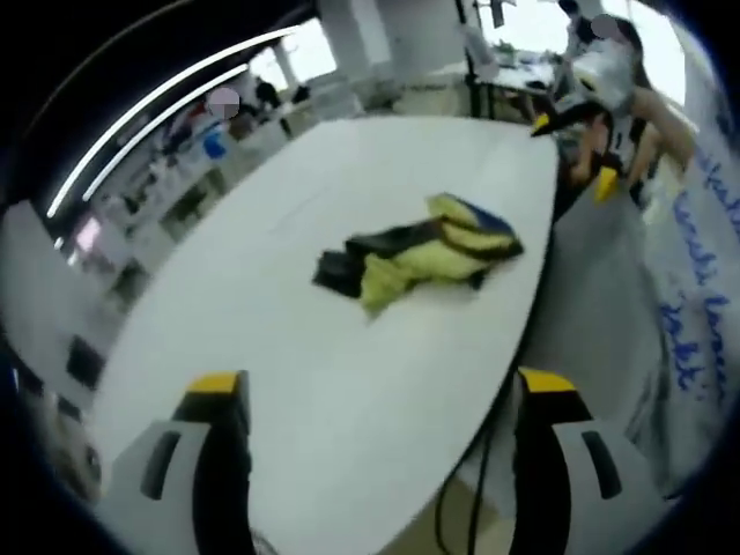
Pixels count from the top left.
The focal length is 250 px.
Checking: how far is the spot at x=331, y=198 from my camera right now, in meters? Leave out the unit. 0.604
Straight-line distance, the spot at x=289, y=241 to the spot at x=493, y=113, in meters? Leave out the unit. 1.858
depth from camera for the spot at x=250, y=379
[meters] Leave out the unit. 0.347
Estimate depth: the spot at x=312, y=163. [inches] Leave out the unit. 31.5
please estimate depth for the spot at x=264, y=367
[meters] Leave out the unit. 0.358
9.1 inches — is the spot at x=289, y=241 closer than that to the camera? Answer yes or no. No
